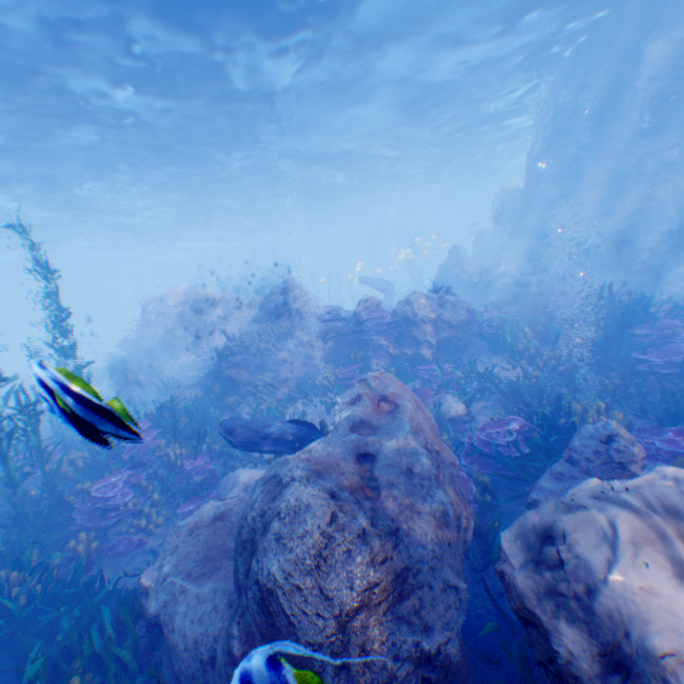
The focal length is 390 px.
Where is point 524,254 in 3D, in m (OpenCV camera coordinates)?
(11.31, -5.40, 24.61)

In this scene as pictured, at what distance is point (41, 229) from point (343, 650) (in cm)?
3898

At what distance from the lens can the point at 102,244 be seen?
41.0m

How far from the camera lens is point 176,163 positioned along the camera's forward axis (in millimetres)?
23160

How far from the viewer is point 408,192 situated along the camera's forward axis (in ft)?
146

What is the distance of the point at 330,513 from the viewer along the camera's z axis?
158 inches

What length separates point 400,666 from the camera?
132 inches

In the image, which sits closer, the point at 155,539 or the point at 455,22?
the point at 155,539

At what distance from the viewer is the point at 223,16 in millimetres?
12394

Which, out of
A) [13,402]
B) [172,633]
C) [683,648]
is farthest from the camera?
[13,402]

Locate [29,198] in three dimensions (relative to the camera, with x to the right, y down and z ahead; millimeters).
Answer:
(-19396, -8867, 24133)

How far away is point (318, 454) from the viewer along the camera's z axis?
5.43 m

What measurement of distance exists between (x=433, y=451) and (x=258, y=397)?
826 cm

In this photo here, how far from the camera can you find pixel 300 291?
15.7 meters

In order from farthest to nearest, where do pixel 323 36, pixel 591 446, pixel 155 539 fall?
1. pixel 323 36
2. pixel 155 539
3. pixel 591 446

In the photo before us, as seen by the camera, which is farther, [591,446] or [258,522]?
[591,446]

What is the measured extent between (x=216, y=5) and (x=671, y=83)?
16.4 m

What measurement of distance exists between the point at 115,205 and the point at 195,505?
2790 cm

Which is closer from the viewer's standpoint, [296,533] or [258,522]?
[296,533]

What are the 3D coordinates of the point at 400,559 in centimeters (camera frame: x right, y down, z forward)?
(62, 232, 403)

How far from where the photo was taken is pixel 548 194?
22861 millimetres

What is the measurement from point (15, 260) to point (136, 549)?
46.2 metres

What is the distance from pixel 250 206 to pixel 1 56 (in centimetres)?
2534
